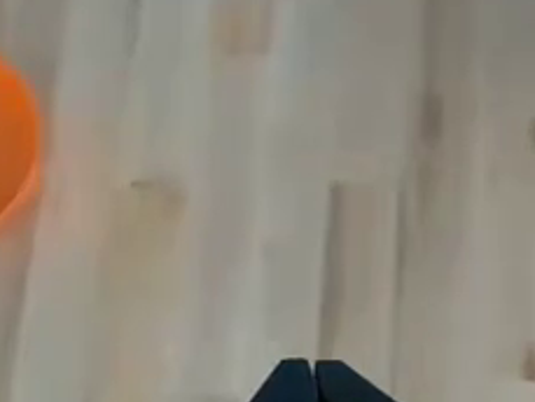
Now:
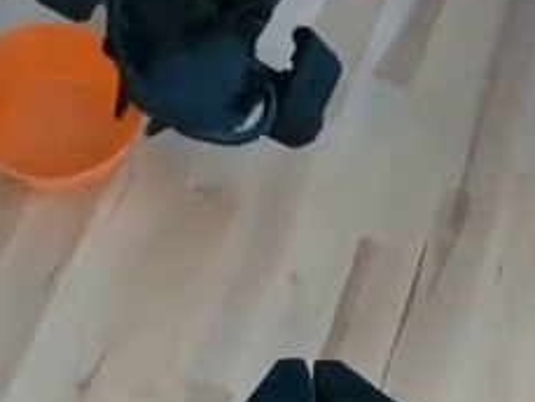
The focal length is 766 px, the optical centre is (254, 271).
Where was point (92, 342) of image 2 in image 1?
[73, 387]
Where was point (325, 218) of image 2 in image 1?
[285, 173]
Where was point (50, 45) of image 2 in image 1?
out of view
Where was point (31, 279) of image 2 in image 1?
out of view
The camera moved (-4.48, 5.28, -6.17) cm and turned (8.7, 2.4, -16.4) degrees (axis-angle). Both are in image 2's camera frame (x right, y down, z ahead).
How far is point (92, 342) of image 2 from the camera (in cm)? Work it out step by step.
In image 1: (73, 387)
Lens distortion: small
Without the rotation = (73, 387) rotated by (-8.7, -2.4, 16.4) degrees = (-10, 446)
Parallax in y = 446 - 342 = 104 px
Pixels from centre = 446 - 271 = 175 px
Depth = (focal length × move down - pixels from centre × move ahead) / parallax = (766 × 5.28 - 175 × (-6.17)) / 104 = (4044.48 - (-1079.75)) / 104 = 5124.23 / 104 = 49.3 cm
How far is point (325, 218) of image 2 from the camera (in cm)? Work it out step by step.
In image 1: (285, 173)
Lens distortion: small
Without the rotation = (285, 173) rotated by (-8.7, -2.4, 16.4) degrees = (263, 296)
Parallax in y = 296 - 218 = 78 px
Pixels from centre = 296 - 271 = 25 px
Depth = (focal length × move down - pixels from centre × move ahead) / parallax = (766 × 5.28 - 25 × (-6.17)) / 78 = (4044.48 - (-154.25)) / 78 = 4198.73 / 78 = 53.8 cm
